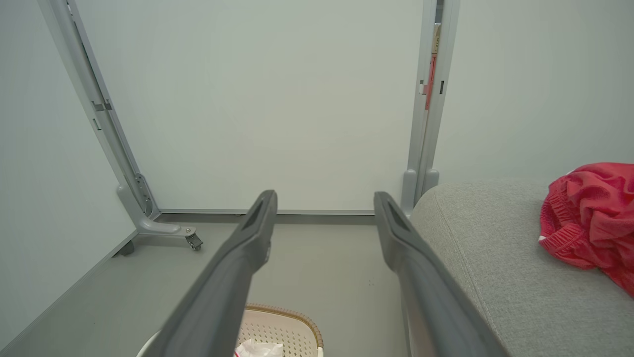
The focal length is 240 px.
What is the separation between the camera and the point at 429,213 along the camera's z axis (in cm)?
44.5

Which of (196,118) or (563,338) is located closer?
(563,338)

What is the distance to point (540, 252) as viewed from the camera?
283 millimetres

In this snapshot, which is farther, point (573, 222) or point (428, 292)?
point (573, 222)

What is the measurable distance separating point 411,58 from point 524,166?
18.92 inches

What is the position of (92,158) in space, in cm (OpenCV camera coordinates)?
(-65.5, -5.8, 67.7)

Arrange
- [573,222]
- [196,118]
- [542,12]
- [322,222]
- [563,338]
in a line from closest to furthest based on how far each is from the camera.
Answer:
[563,338]
[573,222]
[542,12]
[196,118]
[322,222]

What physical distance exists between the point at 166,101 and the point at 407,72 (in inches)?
28.61

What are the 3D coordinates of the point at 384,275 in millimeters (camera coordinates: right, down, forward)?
(192, 280, 697)

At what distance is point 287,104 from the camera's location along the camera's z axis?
0.720 m

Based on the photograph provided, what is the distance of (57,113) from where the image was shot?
0.584 meters

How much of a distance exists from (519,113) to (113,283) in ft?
4.303

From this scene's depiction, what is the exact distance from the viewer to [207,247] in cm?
85.5

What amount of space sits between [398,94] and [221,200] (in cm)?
70.4

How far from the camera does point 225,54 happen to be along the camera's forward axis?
2.209 feet

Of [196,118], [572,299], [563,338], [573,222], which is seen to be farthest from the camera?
[196,118]

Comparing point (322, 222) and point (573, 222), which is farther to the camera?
point (322, 222)

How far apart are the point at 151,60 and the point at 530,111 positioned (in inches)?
43.17

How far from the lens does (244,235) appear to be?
8.4cm

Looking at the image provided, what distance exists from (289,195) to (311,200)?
0.080m

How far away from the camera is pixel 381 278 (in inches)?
27.23

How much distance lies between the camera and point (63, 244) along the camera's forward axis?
60.1 cm

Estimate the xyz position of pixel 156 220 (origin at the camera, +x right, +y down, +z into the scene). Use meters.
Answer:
(-0.654, 0.169, 0.968)
